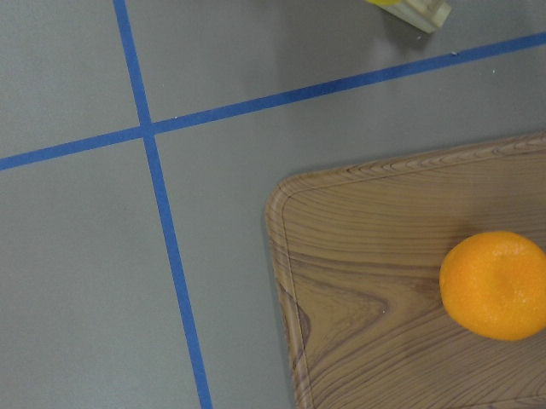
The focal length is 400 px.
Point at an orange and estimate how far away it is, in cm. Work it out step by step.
Location: (493, 272)
Edges: (492, 232), (492, 337)
Span in pixels = 337 - 232 = 105 px
Physical span ≈ 7.2 cm
Depth = focal length · physical span / span in pixels = 400 · 7.2 / 105 = 27.4 cm
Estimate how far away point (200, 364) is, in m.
0.339
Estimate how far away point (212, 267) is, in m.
0.339
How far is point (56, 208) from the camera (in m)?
0.344
